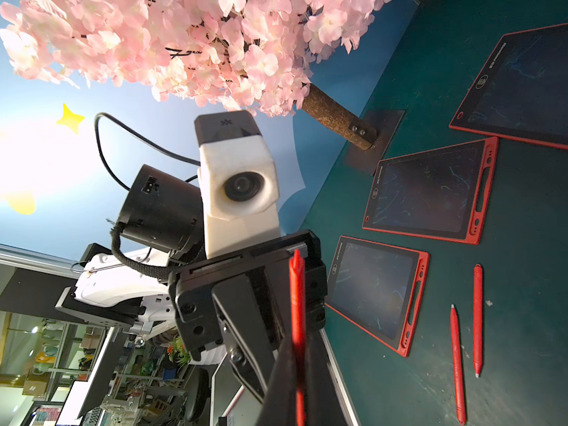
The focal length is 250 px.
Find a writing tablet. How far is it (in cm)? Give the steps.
Location: (430, 192)
Endpoints: (423, 237), (435, 149)
Size in the image = √((435 − 423)² + (237 − 149)²) = 89 px
True size ≈ 14.3 cm
Depth = focal length × true size / size in the image = 250 × 14.3 / 89 = 40.2 cm
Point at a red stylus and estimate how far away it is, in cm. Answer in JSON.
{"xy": [455, 316], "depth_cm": 31.8}
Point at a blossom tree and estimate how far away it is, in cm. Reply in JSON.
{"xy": [233, 53], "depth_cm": 38.3}
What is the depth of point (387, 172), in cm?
51.0
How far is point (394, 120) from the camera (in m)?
0.544
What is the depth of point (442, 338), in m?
0.324
